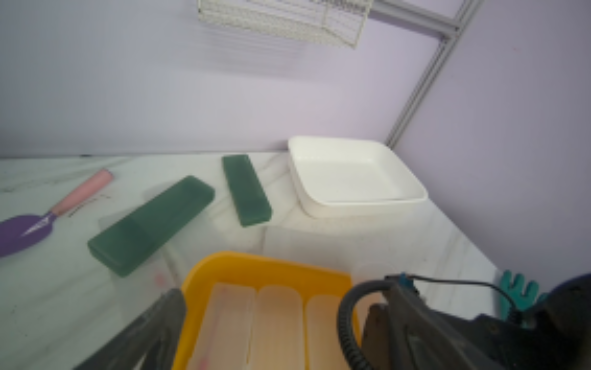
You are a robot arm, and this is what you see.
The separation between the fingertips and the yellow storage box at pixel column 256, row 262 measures 9 inches.
